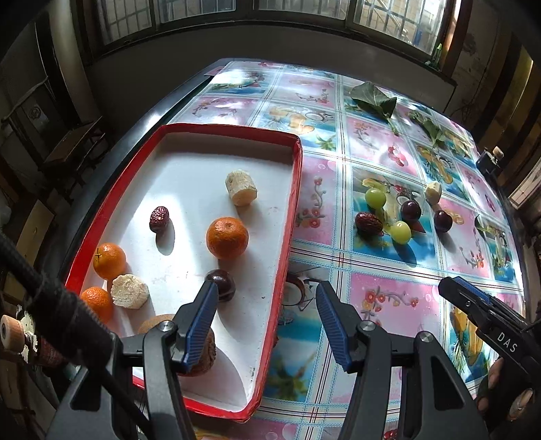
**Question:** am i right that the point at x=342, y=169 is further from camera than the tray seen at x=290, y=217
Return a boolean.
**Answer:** True

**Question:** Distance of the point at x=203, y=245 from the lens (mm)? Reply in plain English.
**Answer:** The depth of the point at x=203, y=245 is 193 millimeters.

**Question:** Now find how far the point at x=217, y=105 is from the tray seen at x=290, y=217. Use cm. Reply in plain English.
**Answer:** Measured in 3D, the distance from the tray seen at x=290, y=217 to the point at x=217, y=105 is 29.2 centimeters.

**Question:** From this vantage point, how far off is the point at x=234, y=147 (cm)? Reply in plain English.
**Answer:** The point at x=234, y=147 has a depth from the camera of 26.5 centimeters.

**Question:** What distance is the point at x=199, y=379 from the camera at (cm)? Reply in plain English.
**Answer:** In this image, the depth of the point at x=199, y=379 is roughly 12.8 centimeters.

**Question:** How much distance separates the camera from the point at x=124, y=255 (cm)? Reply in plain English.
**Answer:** In this image, the depth of the point at x=124, y=255 is roughly 16.9 centimeters.

